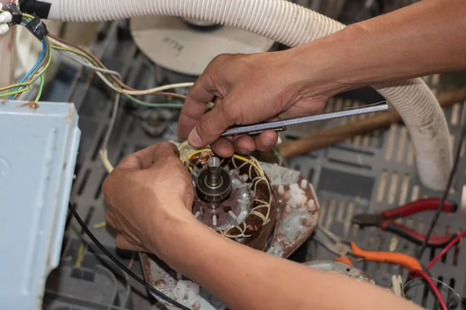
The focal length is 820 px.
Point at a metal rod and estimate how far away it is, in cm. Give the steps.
Location: (306, 118)
Edge pixels: (220, 136), (388, 106)
Span in pixels = sqrt((388 - 220)^2 + (136 - 106)^2) = 171 px
Physical span ≈ 19.8 cm
Depth = focal length * physical span / span in pixels = 820 * 19.8 / 171 = 94.9 cm
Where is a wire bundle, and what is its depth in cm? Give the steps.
Location: (116, 77)
Edge pixels: (50, 41), (181, 106)
Span in pixels = sqrt((181 - 50)^2 + (106 - 41)^2) = 146 px
Physical span ≈ 18.9 cm
Depth = focal length * physical span / span in pixels = 820 * 18.9 / 146 = 106.2 cm
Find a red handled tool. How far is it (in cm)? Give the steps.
Location: (404, 212)
Edge pixels: (352, 219), (456, 235)
Span in pixels = sqrt((456 - 352)^2 + (235 - 219)^2) = 105 px
Physical span ≈ 14.1 cm
Depth = focal length * physical span / span in pixels = 820 * 14.1 / 105 = 110.1 cm
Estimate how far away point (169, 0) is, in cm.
100.0
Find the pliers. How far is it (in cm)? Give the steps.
Location: (361, 253)
Edge pixels: (314, 237), (422, 267)
Span in pixels = sqrt((422 - 314)^2 + (267 - 237)^2) = 112 px
Physical span ≈ 14.4 cm
Depth = focal length * physical span / span in pixels = 820 * 14.4 / 112 = 105.4 cm
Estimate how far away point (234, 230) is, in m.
0.941
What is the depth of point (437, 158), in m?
1.113
